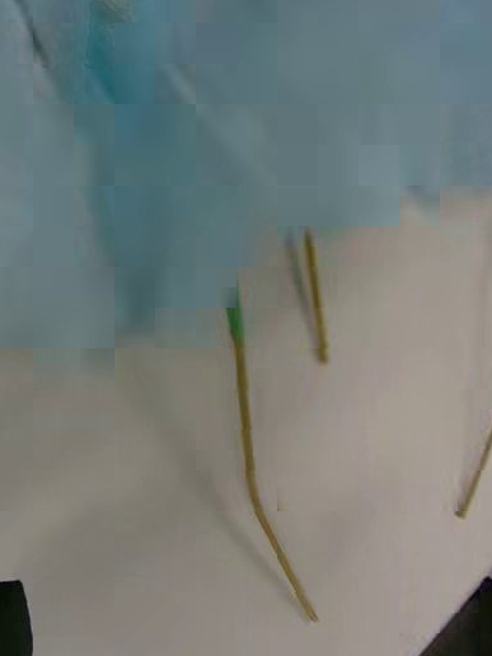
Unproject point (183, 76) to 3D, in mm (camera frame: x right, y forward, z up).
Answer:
(-18, 144, 71)

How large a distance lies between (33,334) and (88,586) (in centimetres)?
8.0

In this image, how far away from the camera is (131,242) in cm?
14.3

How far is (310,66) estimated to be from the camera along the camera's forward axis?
16.4cm

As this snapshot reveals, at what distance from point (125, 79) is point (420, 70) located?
0.113m

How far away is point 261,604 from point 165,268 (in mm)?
132

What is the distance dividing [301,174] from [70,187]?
0.075 meters

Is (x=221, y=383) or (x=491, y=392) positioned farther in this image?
(x=491, y=392)

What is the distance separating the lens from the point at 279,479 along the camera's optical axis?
0.181 meters

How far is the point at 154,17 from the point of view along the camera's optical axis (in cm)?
13.8

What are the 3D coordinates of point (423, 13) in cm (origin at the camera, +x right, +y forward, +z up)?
(6.5, 18.4, 11.5)

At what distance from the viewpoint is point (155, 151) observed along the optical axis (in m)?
0.143

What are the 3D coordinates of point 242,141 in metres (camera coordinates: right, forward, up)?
(-0.001, 0.156, 0.057)

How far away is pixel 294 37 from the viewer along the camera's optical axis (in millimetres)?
159

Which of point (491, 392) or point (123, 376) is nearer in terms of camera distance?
point (123, 376)

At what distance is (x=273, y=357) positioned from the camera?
0.172m

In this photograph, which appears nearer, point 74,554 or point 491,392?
point 74,554

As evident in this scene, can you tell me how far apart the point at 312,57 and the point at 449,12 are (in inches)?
2.72

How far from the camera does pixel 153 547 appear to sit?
0.159 meters

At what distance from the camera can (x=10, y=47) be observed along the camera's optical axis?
0.123 m

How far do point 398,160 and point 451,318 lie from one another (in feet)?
0.238
